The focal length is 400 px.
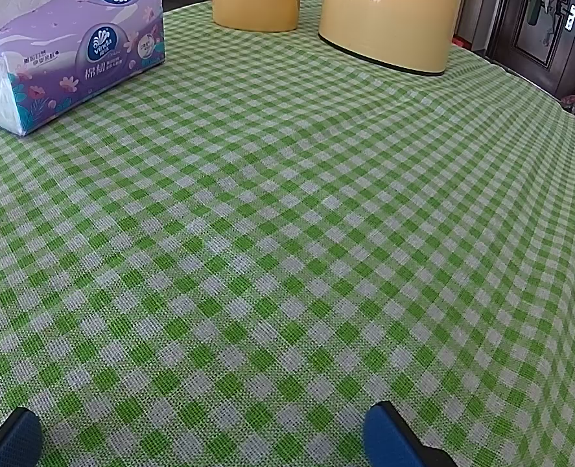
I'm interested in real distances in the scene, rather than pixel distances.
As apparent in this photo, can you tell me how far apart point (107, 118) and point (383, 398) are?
0.210 metres

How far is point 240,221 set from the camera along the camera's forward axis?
0.549 ft

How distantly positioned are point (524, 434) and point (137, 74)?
12.13 inches

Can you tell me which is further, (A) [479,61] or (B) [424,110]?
(A) [479,61]

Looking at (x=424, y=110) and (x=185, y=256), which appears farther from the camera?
(x=424, y=110)

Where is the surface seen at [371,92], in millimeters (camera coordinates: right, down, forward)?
(67, -108, 289)

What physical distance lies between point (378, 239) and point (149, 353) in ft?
0.351

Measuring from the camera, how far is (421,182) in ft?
0.697

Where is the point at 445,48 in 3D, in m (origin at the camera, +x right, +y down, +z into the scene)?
(0.163, -0.184, 0.343)

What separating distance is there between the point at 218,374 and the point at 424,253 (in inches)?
4.18

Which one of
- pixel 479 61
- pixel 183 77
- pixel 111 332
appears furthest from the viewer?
pixel 479 61

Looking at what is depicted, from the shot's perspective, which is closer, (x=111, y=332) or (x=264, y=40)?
(x=111, y=332)

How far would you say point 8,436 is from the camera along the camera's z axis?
0.069 m

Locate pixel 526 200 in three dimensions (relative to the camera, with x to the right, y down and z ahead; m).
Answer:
(0.158, -0.027, 0.227)

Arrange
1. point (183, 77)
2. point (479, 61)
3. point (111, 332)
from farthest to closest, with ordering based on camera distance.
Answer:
point (479, 61) > point (183, 77) > point (111, 332)

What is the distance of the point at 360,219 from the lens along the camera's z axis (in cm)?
18.1

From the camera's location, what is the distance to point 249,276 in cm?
14.7

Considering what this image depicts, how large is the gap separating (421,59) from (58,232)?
334 mm

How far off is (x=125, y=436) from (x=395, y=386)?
0.290 feet

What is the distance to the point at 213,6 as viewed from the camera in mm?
361

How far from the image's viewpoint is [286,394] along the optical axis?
0.116m

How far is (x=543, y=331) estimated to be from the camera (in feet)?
0.503

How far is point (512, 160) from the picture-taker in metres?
0.262
